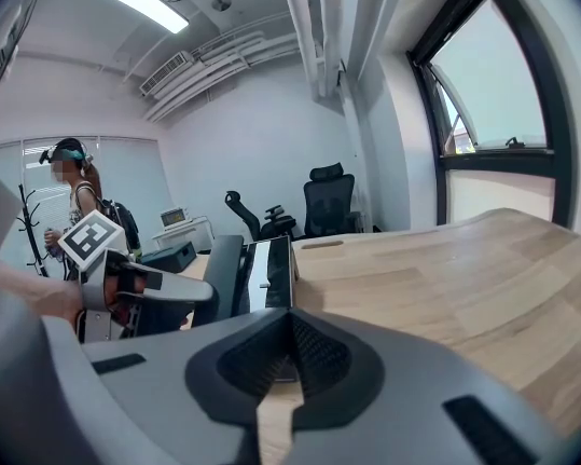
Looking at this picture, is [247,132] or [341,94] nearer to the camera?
[341,94]

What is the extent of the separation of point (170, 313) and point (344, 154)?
86.64 inches

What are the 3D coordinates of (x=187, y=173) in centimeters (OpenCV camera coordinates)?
(-171.8, -98.0, 233.4)

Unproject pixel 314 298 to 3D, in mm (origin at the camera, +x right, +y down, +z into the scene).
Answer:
(36, 101, 239)

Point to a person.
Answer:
[71,207]

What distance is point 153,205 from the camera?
206.1 centimetres

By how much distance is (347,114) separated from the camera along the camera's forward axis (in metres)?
1.41

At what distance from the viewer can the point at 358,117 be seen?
1471mm

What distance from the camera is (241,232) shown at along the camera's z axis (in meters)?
2.51

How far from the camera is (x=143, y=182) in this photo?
189.9cm

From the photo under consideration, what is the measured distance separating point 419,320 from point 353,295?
0.10m

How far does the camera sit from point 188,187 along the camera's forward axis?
2406mm

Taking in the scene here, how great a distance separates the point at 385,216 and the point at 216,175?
236.9 centimetres

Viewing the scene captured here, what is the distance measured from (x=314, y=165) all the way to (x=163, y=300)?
213.8 centimetres

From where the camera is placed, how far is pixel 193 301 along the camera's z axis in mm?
144

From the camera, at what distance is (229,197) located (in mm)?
2087

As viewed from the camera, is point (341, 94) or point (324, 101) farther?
point (324, 101)

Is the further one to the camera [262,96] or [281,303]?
[262,96]
